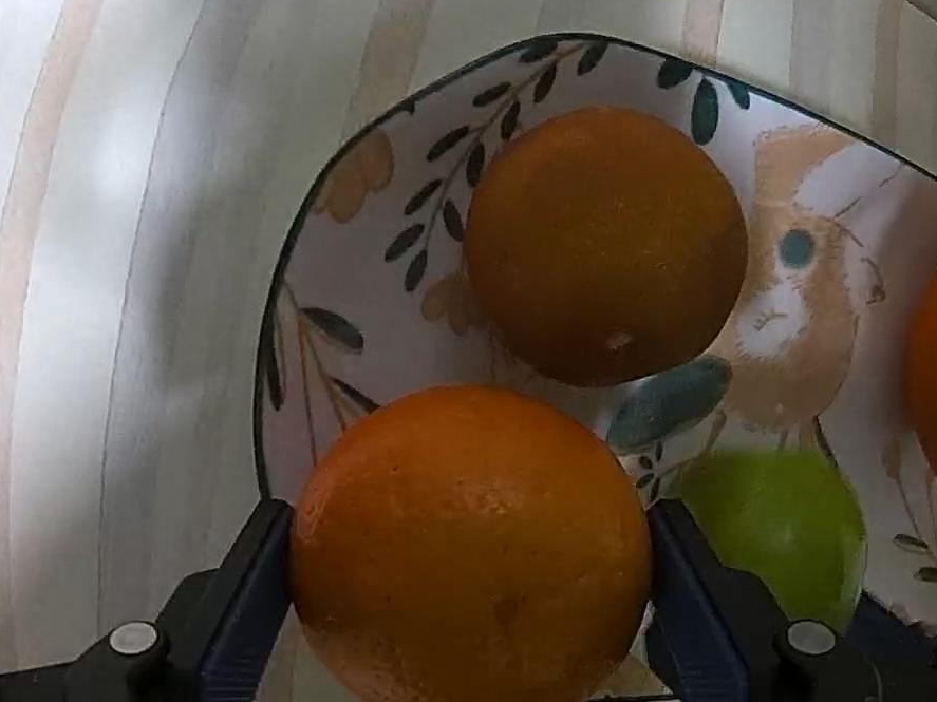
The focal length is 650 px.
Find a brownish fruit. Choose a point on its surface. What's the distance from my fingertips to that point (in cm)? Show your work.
Where the fingertips would meet: at (466, 506), depth ≈ 13.1 cm
Brownish fruit: at (606, 244), depth ≈ 10.4 cm
Forward = object depth - fingertip depth = 10.4 - 13.1 = -2.7 cm
Right of the fingertips ≈ 2.3 cm
Down from the fingertips ≈ -5.0 cm
Distance = sqrt(forward^2 + right^2 + down^2) = sqrt((-2.7)^2 + 2.3^2 + (-5.0)^2) = 6.1 cm
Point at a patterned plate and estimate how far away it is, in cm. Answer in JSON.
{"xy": [371, 315], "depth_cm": 14.0}
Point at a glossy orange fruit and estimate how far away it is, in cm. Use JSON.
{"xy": [471, 544], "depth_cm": 9.1}
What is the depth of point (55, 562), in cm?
14.2
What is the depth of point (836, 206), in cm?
16.2
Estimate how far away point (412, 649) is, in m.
0.092
